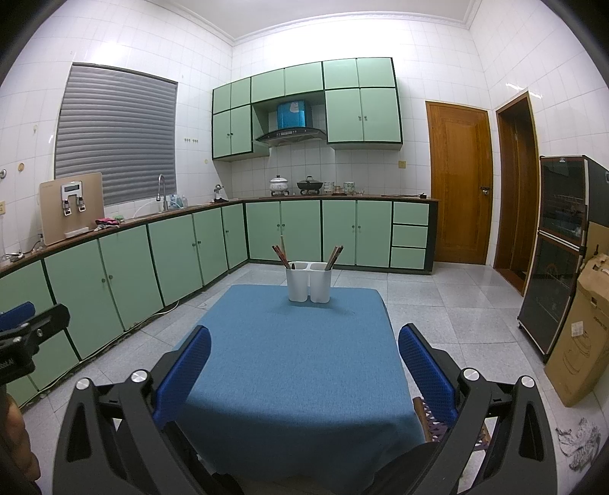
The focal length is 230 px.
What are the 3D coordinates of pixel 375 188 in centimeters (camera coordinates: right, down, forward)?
(85.9, -84.7, 263.5)

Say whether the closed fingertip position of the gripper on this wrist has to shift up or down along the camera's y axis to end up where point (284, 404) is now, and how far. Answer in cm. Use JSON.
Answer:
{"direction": "down", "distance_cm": 24.3}

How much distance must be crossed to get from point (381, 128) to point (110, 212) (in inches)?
106.15

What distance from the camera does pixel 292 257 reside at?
8.757 feet

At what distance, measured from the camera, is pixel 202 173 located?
2.603 meters

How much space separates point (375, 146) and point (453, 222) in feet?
4.370

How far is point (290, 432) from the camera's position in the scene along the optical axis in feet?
1.134

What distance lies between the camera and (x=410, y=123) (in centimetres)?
224.9

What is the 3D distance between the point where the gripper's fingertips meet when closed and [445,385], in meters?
0.082

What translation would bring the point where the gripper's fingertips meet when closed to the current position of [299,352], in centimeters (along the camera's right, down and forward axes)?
(-1.2, 19.2, 41.2)

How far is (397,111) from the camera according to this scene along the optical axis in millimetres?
1902

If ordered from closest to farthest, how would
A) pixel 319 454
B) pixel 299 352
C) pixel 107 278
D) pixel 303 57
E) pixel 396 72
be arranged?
pixel 319 454 < pixel 299 352 < pixel 107 278 < pixel 396 72 < pixel 303 57

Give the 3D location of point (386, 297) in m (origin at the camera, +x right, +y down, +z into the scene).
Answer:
(0.681, 0.315, 1.845)

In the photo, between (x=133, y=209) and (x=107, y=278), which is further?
(x=133, y=209)

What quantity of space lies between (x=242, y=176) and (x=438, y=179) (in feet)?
8.572

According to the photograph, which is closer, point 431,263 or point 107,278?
point 107,278

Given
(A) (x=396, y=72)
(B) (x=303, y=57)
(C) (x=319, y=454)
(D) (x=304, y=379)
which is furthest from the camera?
(B) (x=303, y=57)

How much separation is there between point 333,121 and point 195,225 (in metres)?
1.734

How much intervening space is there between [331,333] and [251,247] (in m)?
2.332

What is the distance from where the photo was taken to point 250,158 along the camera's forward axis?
295.5 centimetres

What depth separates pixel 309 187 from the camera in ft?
8.496

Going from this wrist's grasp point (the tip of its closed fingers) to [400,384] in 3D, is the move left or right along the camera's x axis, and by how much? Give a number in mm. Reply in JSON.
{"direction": "right", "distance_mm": 200}

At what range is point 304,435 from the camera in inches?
13.45

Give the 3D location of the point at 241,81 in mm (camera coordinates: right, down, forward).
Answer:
(-792, -2249, 2258)

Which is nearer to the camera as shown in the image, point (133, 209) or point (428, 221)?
point (133, 209)

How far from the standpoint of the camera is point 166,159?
6.609 feet

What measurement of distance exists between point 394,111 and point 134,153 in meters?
2.596
